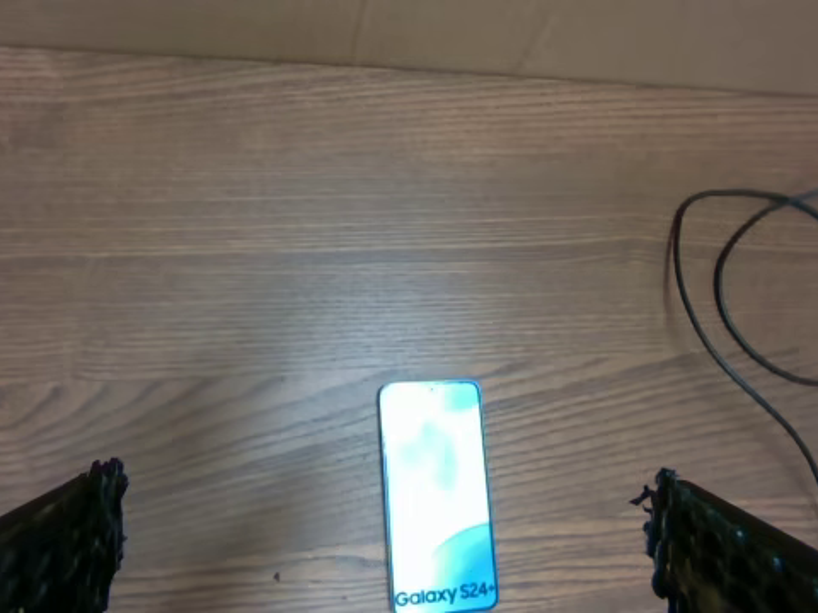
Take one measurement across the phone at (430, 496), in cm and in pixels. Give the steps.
Actual span ≈ 7.3 cm
Edges: (386, 500), (488, 493)
Span in the image = sqrt((488 - 386)^2 + (500 - 493)^2) = 102 px
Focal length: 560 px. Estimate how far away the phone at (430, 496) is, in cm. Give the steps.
Distance = focal length * actual span / span in the image = 560 * 7.3 / 102 = 40.1 cm
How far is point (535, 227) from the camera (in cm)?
45.9
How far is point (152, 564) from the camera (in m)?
0.351
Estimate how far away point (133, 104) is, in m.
0.415
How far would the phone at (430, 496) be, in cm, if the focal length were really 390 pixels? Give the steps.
Distance = focal length * actual span / span in the image = 390 * 7.3 / 102 = 27.9 cm
